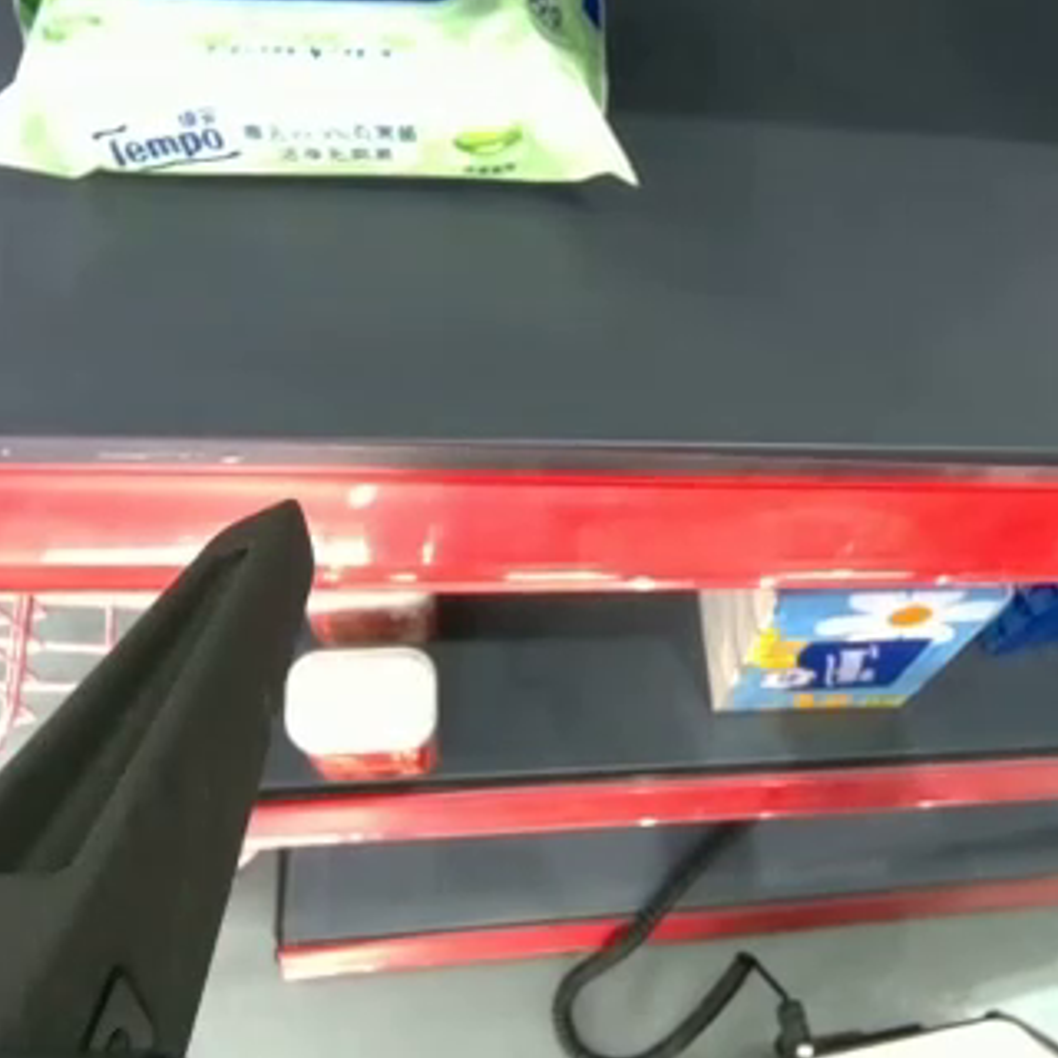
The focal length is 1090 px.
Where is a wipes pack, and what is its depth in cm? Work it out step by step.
Pixel: (186, 77)
Edges: (14, 81), (603, 81)
Size in pixels = 603 - 14 = 589 px
Real size ≈ 17.4 cm
Depth = focal length · real size / size in pixels = 1090 · 17.4 / 589 = 32.2 cm
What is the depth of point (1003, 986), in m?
1.210
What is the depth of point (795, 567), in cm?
35.5
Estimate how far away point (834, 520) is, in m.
0.350
